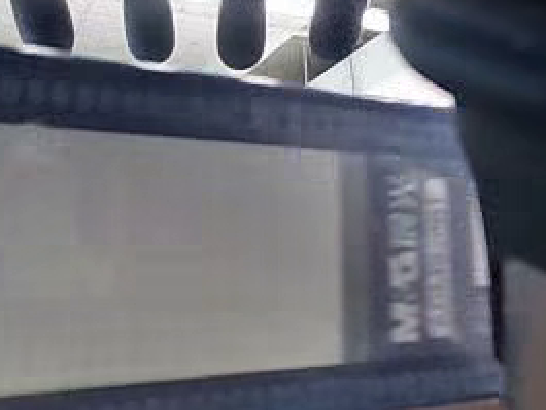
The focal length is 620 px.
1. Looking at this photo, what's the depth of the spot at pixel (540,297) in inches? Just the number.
2.7
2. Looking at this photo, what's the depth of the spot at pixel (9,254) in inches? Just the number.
3.9
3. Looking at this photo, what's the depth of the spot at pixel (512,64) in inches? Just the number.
2.2
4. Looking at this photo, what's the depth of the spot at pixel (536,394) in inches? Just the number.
3.0
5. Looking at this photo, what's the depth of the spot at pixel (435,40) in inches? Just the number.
2.5
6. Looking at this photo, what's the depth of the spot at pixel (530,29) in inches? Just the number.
2.2
